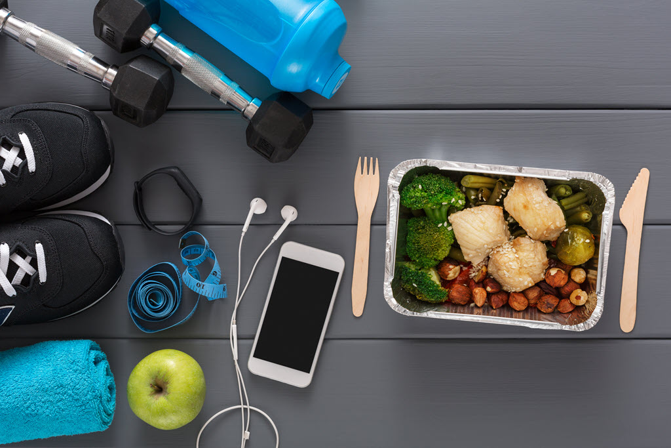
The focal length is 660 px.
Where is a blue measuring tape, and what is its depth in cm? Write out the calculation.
Pixel: (167, 288)
Endpoints: (134, 322), (214, 253)
Size in pixels = sqrt((214 - 134)^2 + (322 - 253)^2) = 106 px
Physical size ≈ 10.6 cm
Distance = focal length * physical size / size in pixels = 660 * 10.6 / 106 = 66.0 cm
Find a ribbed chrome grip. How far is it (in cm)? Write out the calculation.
Pixel: (200, 72)
Endpoints: (145, 31), (255, 112)
Size in pixels = sqrt((255 - 145)^2 + (112 - 31)^2) = 137 px
Physical size ≈ 12.8 cm
Distance = focal length * physical size / size in pixels = 660 * 12.8 / 137 = 61.7 cm
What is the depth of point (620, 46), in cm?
65.8
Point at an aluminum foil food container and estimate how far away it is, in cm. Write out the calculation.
Pixel: (503, 313)
Endpoints: (386, 237), (608, 255)
Size in pixels = sqrt((608 - 386)^2 + (255 - 237)^2) = 223 px
Physical size ≈ 20.8 cm
Distance = focal length * physical size / size in pixels = 660 * 20.8 / 223 = 61.6 cm
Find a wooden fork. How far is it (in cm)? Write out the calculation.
Pixel: (364, 229)
Endpoints: (357, 315), (366, 157)
Size in pixels = sqrt((366 - 357)^2 + (315 - 157)^2) = 158 px
Physical size ≈ 15.8 cm
Distance = focal length * physical size / size in pixels = 660 * 15.8 / 158 = 66.0 cm
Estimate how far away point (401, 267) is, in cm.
63.8
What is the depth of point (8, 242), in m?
0.625
